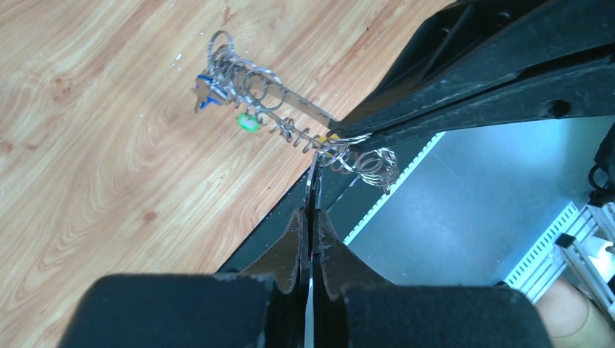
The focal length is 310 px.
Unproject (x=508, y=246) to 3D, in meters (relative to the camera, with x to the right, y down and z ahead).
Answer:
(0.378, 0.134, 0.601)

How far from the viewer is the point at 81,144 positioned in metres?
0.351

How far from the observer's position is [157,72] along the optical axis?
1.173 ft

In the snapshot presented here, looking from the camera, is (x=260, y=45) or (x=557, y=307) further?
(x=557, y=307)

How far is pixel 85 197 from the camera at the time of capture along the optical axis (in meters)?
0.364

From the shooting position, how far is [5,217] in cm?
34.4

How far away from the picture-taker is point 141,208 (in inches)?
15.21

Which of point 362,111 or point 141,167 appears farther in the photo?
point 141,167

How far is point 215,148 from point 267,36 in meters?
0.154

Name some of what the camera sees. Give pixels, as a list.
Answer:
- keys [218, 87]
- keyring [334, 151]

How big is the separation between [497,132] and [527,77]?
480 mm

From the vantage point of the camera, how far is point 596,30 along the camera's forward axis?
0.314 ft

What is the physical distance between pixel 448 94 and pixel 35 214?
0.442 metres

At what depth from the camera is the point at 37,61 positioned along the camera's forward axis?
32.2 centimetres

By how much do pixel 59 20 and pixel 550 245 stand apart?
87.1 centimetres

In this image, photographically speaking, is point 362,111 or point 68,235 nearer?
point 362,111

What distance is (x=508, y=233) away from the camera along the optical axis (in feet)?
1.947

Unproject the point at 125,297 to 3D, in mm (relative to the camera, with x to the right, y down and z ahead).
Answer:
(-19, 12, 32)
